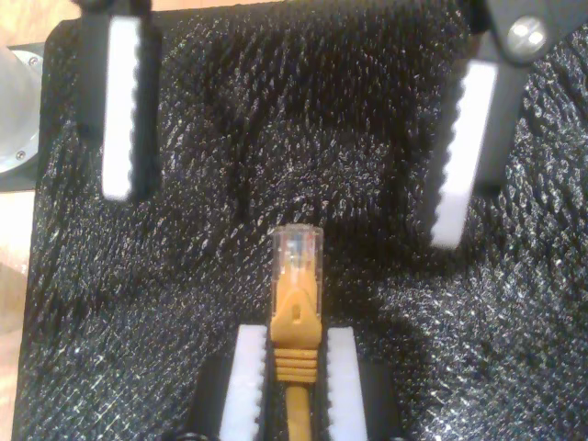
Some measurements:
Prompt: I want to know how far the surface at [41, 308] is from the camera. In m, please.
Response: 0.390

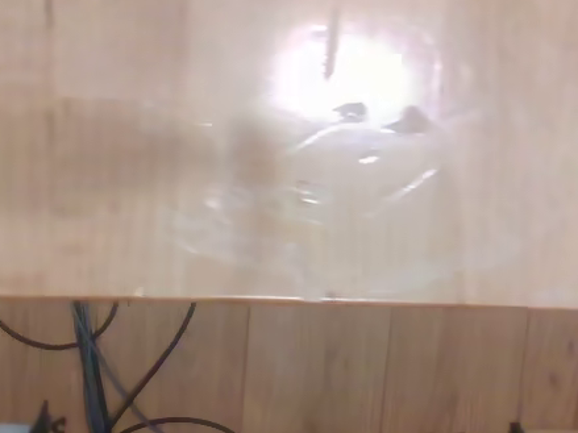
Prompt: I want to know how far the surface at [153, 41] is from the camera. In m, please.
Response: 0.259

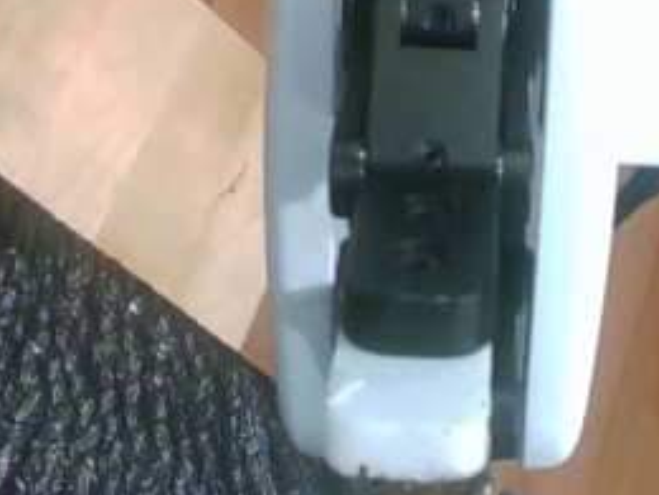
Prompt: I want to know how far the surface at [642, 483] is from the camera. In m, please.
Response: 2.170

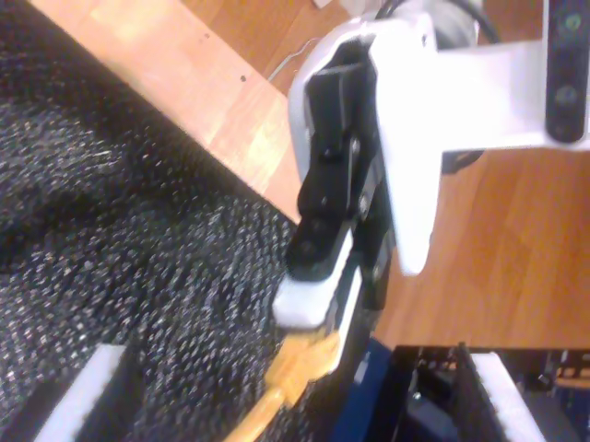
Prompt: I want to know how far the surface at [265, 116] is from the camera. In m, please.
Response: 0.681

